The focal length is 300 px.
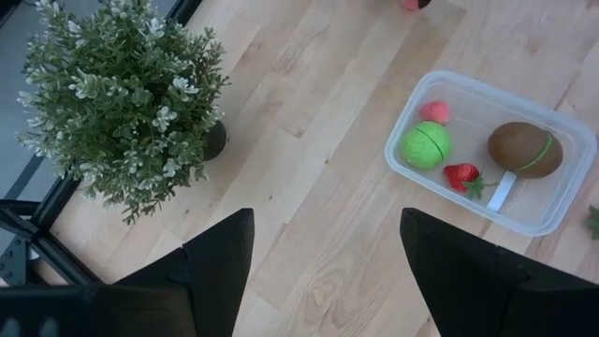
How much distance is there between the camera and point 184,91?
0.232m

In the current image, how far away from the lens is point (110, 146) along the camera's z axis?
249 mm

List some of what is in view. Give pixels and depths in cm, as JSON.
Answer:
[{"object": "green ball", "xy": [426, 144], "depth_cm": 32.4}, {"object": "small strawberry", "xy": [460, 175], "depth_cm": 32.4}]

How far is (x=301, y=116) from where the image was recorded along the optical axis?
1.305 feet

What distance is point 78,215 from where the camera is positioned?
0.441m

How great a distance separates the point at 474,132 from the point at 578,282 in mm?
336

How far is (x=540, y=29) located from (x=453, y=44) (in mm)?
98

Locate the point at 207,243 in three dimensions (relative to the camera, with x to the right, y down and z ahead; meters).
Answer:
(-0.024, 0.018, 0.076)

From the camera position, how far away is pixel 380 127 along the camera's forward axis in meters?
0.375

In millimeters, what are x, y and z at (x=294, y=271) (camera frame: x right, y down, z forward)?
(-9, 121, 367)

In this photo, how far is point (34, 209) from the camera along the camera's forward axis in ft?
1.444

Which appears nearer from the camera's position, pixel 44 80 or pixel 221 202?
pixel 44 80

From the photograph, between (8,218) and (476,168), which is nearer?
(476,168)

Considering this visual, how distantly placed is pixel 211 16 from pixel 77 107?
29.1 centimetres

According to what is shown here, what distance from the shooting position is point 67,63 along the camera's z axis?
9.16 inches

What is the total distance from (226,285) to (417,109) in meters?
0.342

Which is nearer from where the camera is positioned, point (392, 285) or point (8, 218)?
point (392, 285)

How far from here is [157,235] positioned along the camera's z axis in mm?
411
